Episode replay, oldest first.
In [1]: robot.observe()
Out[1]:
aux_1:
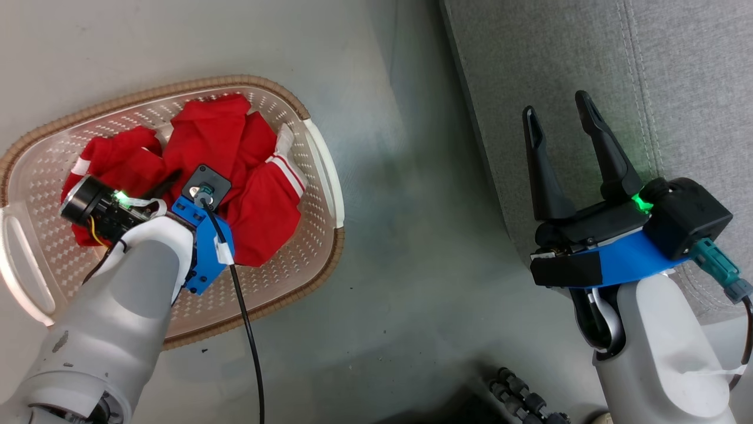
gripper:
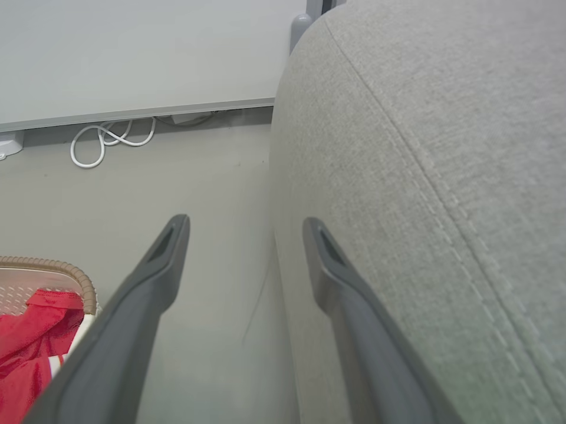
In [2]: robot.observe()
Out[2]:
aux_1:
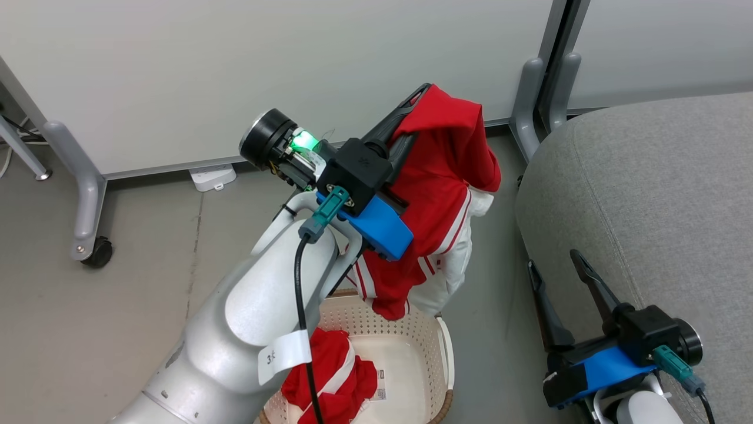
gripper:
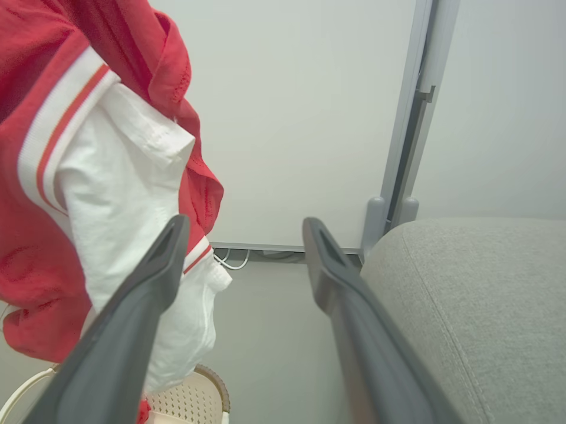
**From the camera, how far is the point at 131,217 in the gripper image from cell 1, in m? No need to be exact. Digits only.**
0.52

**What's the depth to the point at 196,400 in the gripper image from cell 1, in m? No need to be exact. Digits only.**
0.35

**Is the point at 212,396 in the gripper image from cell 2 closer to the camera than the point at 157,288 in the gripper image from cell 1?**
nope

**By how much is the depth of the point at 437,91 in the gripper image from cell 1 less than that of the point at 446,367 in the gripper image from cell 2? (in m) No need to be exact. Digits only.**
0.12

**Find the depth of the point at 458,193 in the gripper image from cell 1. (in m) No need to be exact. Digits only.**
0.12

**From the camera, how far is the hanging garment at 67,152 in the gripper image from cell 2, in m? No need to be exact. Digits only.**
0.11

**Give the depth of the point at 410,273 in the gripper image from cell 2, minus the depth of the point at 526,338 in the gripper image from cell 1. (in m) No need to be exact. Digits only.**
0.29

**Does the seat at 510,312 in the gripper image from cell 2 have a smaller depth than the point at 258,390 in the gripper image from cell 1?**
yep

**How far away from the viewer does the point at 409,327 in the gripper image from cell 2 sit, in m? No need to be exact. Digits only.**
0.33

